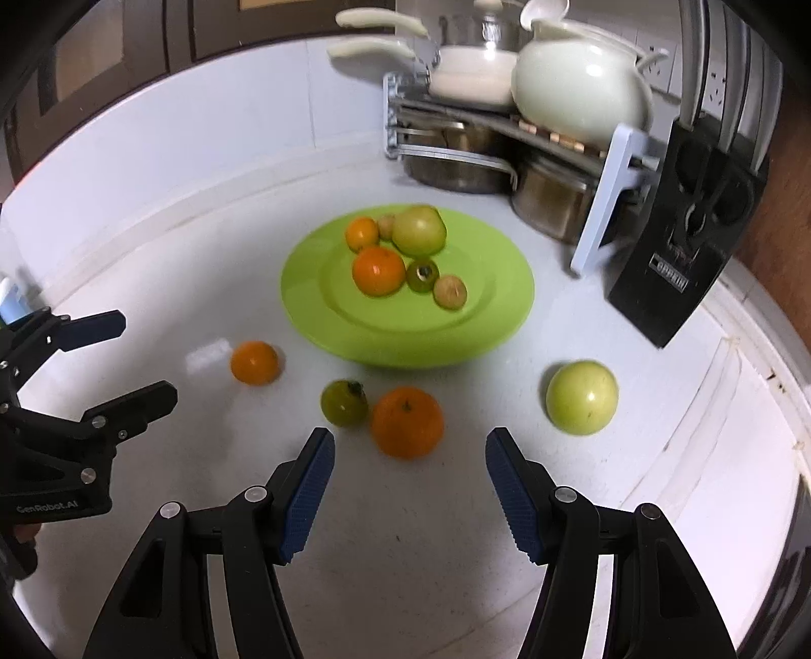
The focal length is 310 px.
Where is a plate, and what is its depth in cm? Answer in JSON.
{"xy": [401, 330], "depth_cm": 23.1}
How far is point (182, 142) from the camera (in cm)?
28.8
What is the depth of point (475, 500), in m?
0.161
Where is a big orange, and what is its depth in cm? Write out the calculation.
Position in the image: (406, 419)
Edge pixels: (371, 423), (443, 423)
Apparent size = 443 − 371 = 72 px
True size ≈ 3.9 cm
Depth = focal length × true size ÷ apparent size = 310 × 3.9 ÷ 72 = 16.8 cm
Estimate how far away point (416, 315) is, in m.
0.240
